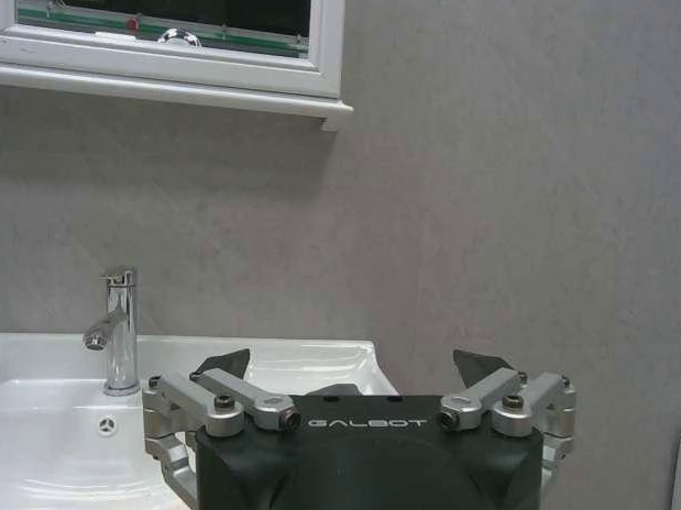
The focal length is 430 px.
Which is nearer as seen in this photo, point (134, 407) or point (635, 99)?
point (134, 407)

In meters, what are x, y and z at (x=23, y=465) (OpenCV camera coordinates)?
(-0.416, 0.277, 0.547)

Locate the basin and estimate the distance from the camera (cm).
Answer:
(51, 372), 64.2 cm

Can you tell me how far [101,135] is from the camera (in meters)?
0.659

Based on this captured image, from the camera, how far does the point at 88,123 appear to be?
655 mm

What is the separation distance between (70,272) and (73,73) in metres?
0.300

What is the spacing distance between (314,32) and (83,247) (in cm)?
48.2

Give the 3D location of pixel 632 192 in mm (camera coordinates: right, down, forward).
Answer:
(558, -119, 831)

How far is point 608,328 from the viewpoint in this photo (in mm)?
842

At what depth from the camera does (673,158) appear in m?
0.841

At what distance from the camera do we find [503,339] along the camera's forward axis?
807mm

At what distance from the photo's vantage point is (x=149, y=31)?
0.594 meters

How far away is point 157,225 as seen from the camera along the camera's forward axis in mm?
685

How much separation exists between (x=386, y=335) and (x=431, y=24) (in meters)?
0.546

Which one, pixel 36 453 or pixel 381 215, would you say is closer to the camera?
pixel 36 453

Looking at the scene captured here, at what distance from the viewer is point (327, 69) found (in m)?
0.604

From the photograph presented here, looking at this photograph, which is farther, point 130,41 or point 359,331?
point 359,331

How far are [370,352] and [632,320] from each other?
0.539 metres
